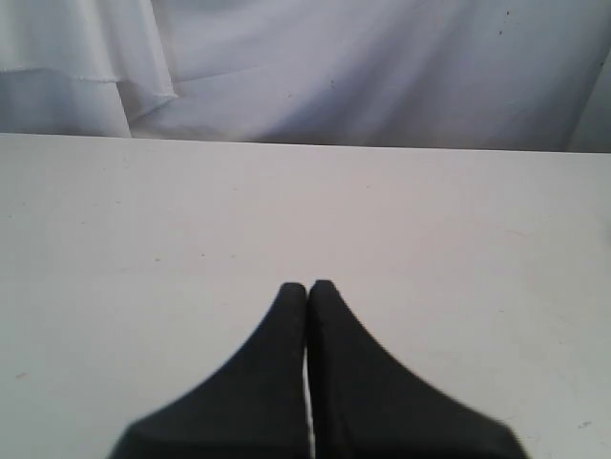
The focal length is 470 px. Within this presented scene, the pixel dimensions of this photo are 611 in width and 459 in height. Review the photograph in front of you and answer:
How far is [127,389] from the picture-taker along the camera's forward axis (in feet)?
1.073

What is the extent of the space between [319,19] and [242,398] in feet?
2.503

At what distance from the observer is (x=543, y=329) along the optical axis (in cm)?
38.0

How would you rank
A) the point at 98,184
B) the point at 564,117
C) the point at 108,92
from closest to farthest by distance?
the point at 98,184
the point at 108,92
the point at 564,117

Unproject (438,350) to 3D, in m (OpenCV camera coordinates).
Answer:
(0.102, 0.108, 0.359)

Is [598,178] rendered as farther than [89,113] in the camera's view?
No

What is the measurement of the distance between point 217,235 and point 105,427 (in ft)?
0.718

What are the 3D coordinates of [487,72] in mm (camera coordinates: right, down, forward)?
(316, -234, 815)

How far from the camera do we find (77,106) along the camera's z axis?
0.802 metres

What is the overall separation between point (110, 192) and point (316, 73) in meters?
0.401

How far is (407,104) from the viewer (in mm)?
835

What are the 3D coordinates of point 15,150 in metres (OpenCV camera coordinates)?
(-0.401, -0.080, 0.661)

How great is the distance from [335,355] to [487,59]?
83.4cm

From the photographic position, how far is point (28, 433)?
29.9 cm

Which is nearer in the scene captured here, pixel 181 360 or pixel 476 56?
pixel 181 360

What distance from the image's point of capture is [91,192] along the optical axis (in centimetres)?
56.3

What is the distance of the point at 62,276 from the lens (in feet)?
1.410

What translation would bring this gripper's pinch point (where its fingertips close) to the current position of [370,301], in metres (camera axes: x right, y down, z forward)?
(0.056, 0.048, 0.285)

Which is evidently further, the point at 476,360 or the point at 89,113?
the point at 89,113

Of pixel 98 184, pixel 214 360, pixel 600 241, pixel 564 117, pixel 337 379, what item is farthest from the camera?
pixel 564 117

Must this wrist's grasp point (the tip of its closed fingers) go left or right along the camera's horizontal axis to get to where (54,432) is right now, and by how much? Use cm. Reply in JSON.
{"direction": "left", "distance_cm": 15.9}

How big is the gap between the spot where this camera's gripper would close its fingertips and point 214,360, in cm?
25.2

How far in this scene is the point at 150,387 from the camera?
329 mm

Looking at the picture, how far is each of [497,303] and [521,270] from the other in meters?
0.061

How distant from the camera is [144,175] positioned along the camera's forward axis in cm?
60.3

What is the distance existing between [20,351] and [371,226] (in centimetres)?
33.5

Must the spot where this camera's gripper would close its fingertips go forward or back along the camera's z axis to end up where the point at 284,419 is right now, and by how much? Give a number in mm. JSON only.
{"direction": "back", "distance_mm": 61}
